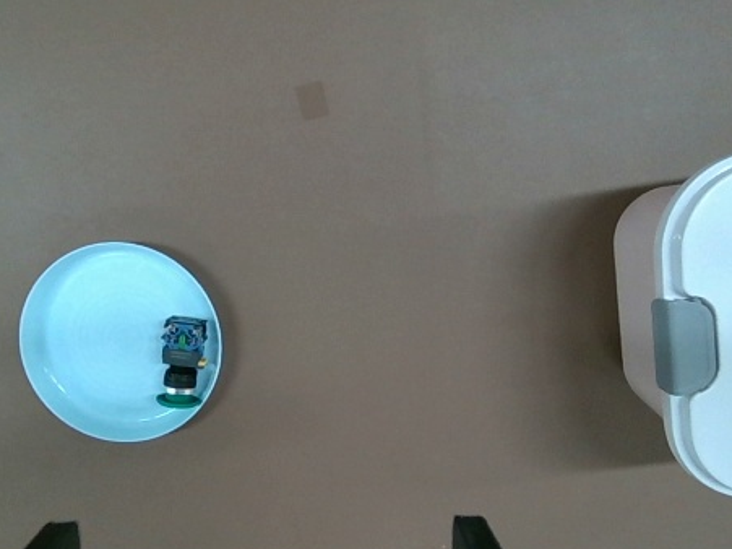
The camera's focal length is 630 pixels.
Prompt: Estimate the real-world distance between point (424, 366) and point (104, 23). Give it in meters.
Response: 0.414 meters or so.

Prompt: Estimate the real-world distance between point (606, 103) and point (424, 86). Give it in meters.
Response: 0.156 meters or so.

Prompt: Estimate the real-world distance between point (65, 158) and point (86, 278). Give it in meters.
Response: 0.109 meters or so.

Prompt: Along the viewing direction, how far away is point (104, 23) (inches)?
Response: Looks like 20.9 inches.

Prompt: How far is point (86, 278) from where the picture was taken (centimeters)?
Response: Its depth is about 55.2 centimeters.

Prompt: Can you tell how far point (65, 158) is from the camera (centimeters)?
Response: Roughly 54.1 centimeters from the viewpoint.

